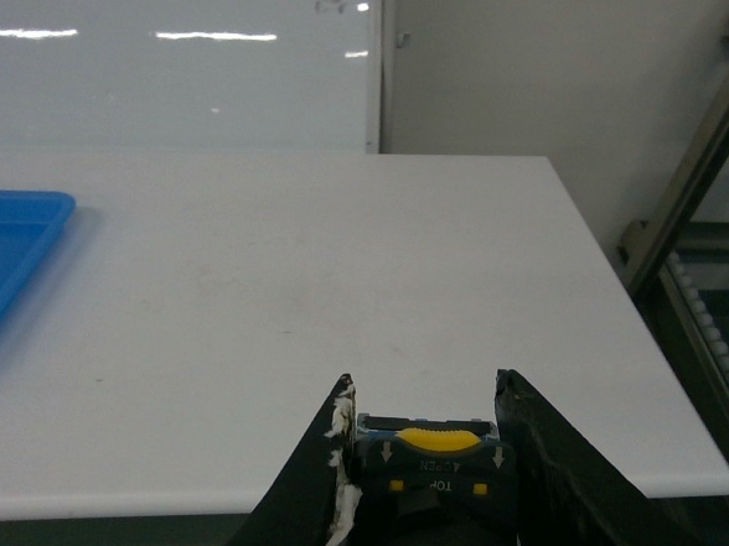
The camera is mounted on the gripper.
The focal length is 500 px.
(1) Say the depth of the point at (4, 358).
A) 97.7 cm
B) 213.9 cm
C) 44.6 cm
Solution: C
(2) Need depth of the point at (287, 307) from the camera.
A) 50.2 cm
B) 25.6 cm
Solution: A
(3) Now find how far the point at (4, 358) is from the point at (332, 13).
A) 36.8 cm
B) 24.8 cm
C) 16.7 cm
D) 54.5 cm
Solution: D
(4) how far away is the point at (110, 419) from the camera in this shot
A) 144.7 cm
B) 40.7 cm
C) 21.6 cm
D) 76.8 cm
Solution: B
(5) Could you work out the distance between the point at (287, 307) and the point at (110, 419)?
A) 100.6 cm
B) 17.8 cm
C) 56.5 cm
D) 31.7 cm
Solution: B
(6) Tell me whether the point at (417, 463) is closer to the camera than the point at (332, 13).
A) Yes
B) No
Solution: A
(7) Which is the closer of the two, the point at (596, 258) or the point at (585, 488)?
A) the point at (596, 258)
B) the point at (585, 488)
Solution: B
